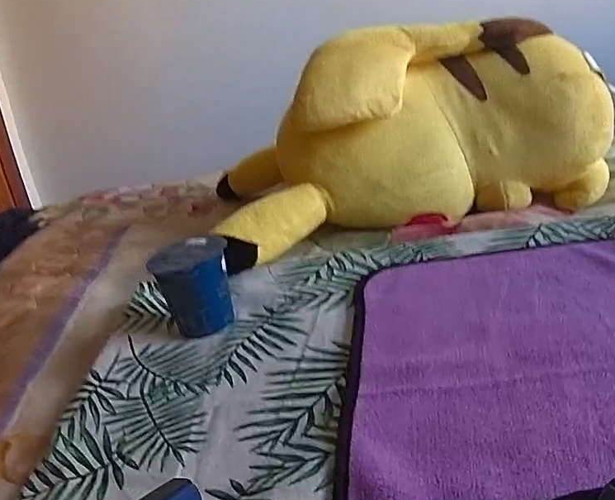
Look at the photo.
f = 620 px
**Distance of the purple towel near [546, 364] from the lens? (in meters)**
Close to 0.357 m.

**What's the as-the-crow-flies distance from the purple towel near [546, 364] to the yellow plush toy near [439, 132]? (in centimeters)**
Estimated: 34.4 cm.

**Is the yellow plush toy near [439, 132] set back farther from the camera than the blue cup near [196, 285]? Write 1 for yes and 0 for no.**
1

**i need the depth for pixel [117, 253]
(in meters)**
It's about 0.737 m away.

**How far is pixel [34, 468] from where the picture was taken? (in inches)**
It's about 15.7 in away.

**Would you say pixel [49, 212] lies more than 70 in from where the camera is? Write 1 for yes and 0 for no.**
0

